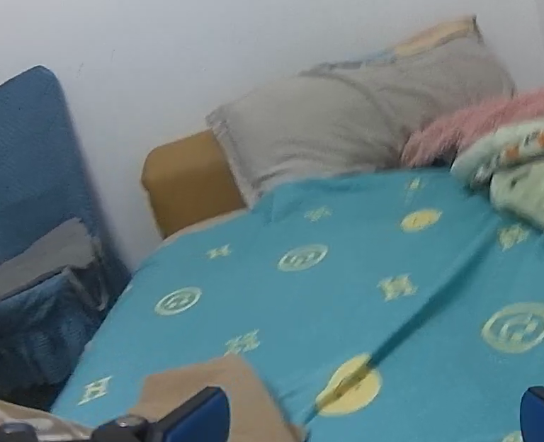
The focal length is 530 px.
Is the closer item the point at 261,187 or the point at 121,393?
the point at 121,393

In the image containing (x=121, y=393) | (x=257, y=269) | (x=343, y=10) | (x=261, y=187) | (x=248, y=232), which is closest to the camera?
(x=121, y=393)

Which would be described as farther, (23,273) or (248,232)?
(23,273)

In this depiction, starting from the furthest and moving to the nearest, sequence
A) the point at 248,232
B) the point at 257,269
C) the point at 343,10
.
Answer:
1. the point at 343,10
2. the point at 248,232
3. the point at 257,269

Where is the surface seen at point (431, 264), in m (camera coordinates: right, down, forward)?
(0.202, 0.055, 0.652)

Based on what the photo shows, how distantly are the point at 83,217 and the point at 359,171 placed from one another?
788 millimetres

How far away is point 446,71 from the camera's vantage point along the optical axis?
1114mm

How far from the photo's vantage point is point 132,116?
1.38 meters

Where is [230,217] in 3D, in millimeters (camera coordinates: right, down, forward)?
(-88, -9, 1119)

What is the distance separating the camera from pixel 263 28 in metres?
1.29

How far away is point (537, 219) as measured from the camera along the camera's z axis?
62.8 centimetres

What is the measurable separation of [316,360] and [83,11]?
120.7cm

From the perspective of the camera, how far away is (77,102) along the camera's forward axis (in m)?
1.38

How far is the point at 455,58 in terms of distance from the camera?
1129 millimetres

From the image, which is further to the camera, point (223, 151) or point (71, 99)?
point (71, 99)

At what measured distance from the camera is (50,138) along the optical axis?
4.508 ft

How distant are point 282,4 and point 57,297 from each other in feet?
2.86

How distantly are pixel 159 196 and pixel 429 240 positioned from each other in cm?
74.3

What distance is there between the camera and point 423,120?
1.09m

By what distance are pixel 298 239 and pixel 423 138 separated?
0.36 meters

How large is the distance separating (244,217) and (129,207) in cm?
50.1

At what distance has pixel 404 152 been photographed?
3.556 ft

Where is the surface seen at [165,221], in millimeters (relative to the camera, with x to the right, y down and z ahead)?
(-262, -2, 1275)
